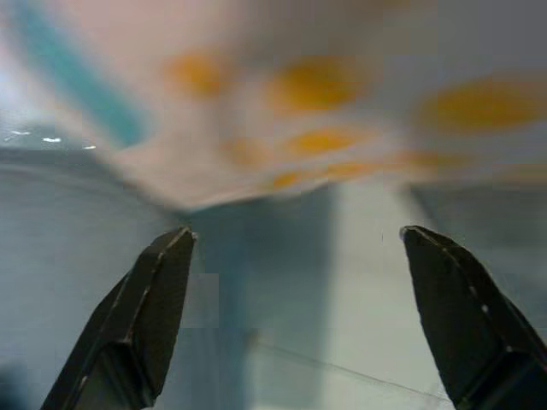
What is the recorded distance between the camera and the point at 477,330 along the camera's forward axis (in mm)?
76

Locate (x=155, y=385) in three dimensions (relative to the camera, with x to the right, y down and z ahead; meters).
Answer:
(-0.027, 0.040, 0.076)

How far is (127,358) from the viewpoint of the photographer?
7.1cm

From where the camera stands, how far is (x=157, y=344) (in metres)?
0.079

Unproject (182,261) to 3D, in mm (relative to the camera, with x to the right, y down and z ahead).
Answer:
(-28, 17, 102)

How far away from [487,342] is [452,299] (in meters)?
0.013

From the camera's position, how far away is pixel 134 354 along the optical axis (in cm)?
7.1

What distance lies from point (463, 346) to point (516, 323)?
12 mm

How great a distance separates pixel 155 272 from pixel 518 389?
0.257 feet

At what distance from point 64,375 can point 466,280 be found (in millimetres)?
87

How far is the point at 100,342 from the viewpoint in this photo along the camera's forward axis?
6.8 centimetres

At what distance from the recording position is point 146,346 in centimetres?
7.5

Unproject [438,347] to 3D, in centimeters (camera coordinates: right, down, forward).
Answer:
(4.0, 3.6, 8.8)

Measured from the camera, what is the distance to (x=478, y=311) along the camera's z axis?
0.079 m

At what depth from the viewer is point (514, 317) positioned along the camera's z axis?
0.240 feet

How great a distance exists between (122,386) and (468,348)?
0.073 meters

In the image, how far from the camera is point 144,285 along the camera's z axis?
0.077m
